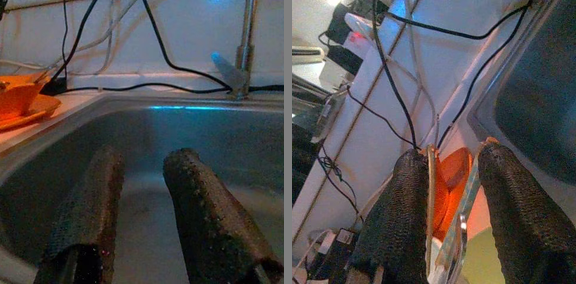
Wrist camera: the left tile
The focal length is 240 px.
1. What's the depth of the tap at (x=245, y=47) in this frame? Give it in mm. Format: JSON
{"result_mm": 385}
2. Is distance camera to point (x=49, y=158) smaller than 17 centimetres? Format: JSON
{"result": false}
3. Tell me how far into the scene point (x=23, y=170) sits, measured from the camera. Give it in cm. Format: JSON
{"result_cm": 25.6}
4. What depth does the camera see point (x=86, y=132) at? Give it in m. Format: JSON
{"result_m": 0.370}
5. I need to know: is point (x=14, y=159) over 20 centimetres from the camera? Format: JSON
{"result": true}
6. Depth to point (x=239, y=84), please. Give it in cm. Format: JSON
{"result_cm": 38.7}
